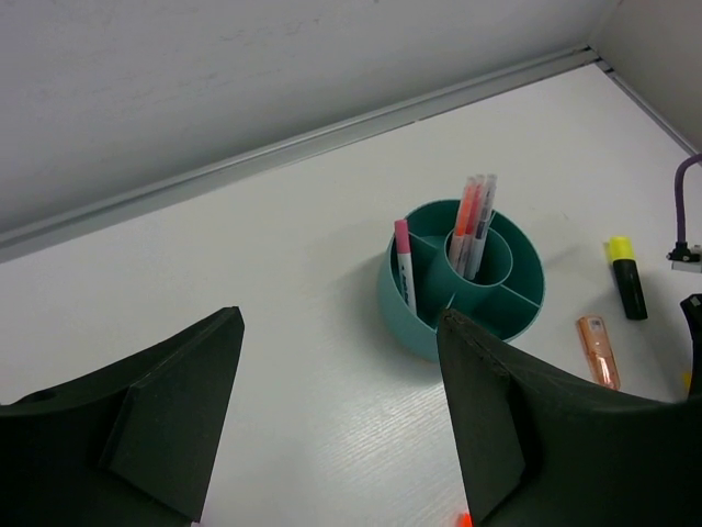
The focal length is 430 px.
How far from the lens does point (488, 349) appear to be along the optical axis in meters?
0.101

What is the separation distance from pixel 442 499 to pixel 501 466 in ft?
1.150

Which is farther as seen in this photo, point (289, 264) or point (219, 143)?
point (219, 143)

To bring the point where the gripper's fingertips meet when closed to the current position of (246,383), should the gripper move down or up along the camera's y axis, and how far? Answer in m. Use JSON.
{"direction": "down", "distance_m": 0.096}

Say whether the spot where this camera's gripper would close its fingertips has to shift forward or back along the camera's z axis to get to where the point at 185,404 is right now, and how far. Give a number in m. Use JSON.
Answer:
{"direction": "back", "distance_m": 0.046}

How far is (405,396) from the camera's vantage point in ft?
1.391

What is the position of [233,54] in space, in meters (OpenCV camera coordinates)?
(-0.129, -0.222, 0.453)

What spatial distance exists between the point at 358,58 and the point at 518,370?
21.29 inches

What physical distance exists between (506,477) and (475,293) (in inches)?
11.63

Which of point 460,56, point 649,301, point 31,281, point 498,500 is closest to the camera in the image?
point 498,500

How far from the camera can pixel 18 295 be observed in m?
0.415

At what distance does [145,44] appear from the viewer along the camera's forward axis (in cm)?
39.7

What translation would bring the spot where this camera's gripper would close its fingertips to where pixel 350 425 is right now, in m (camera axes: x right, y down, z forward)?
(0.002, 0.134, 0.256)

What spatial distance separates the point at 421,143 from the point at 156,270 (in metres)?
0.369

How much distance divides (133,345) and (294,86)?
349 mm

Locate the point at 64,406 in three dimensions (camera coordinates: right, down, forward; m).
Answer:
(-0.045, 0.022, 0.066)

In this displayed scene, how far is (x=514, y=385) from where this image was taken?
0.263 feet

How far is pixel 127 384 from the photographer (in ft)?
0.265

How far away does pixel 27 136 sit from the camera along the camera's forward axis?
0.408 m

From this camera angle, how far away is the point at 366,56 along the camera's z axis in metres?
0.551

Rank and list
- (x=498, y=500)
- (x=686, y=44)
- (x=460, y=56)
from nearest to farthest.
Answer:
(x=498, y=500), (x=460, y=56), (x=686, y=44)

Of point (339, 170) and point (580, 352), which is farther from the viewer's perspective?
point (339, 170)

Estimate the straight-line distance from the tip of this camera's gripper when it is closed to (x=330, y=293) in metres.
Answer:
0.315

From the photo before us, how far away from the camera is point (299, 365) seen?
42.3 centimetres

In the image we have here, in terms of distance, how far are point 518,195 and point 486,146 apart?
0.284ft

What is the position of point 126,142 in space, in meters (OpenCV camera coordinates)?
(-0.252, -0.134, 0.470)

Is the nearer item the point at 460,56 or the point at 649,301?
the point at 649,301
